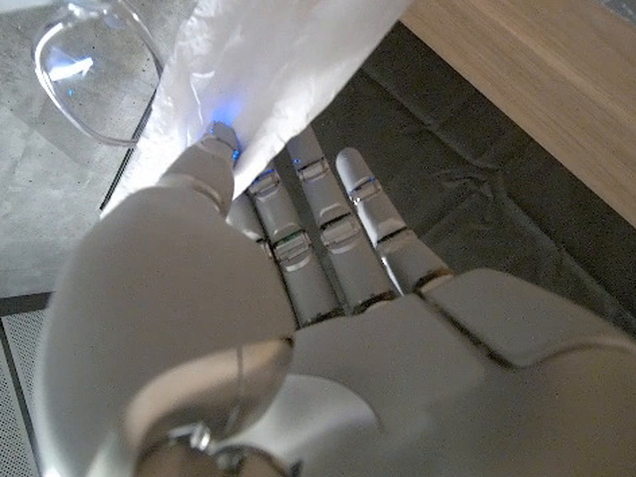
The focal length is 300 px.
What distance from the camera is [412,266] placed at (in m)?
0.11

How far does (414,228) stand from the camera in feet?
1.67

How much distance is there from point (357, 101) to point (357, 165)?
456mm

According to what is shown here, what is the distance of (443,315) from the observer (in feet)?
0.23

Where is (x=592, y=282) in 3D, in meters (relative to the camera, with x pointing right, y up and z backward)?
(0.343, -0.052, -0.425)

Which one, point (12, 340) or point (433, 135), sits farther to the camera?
point (12, 340)

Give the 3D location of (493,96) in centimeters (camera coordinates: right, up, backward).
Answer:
(23.9, 18.0, -45.4)

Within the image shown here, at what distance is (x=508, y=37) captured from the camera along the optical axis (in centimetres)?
33.2

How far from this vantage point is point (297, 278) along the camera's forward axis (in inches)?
4.64

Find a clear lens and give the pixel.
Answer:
(93, 70)

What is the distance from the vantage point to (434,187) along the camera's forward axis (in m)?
0.50

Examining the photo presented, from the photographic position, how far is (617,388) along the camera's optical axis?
5.0cm

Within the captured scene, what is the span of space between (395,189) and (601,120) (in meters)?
0.25

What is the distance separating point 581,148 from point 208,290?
0.46 m

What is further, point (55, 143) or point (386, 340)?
point (55, 143)

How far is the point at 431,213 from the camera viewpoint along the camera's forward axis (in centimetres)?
50.1

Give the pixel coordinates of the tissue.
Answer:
[263,65]

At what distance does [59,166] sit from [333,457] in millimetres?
1146

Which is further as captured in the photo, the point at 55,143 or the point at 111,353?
the point at 55,143
